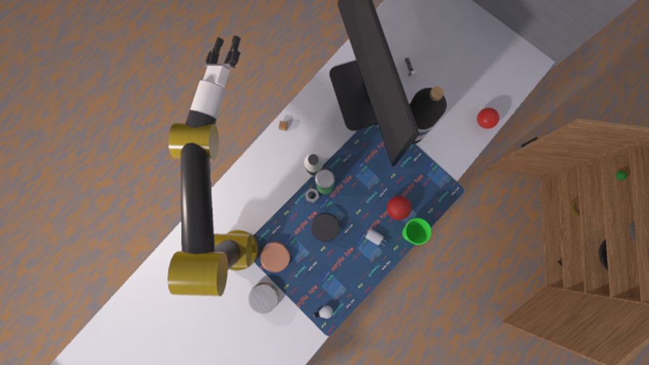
Input: depth of the plug located at [374, 237]
Roughly is fine. Write numbers in words.
Output: One hundred nineteen centimetres
Input: How far is the bottle located at [313, 164] to the spot at pixel [491, 308]? Roughly is fine. Write numbers in words.
Output: One hundred forty-five centimetres
Input: Roughly how far is the plug located at [374, 237] from the can located at [325, 227] in the actual scene? Roughly is fine. Write numbers in words.
Output: Fifteen centimetres
Input: Depth to the can located at [325, 227], please. Roughly is fine. Write numbers in words.
Output: One hundred eighteen centimetres
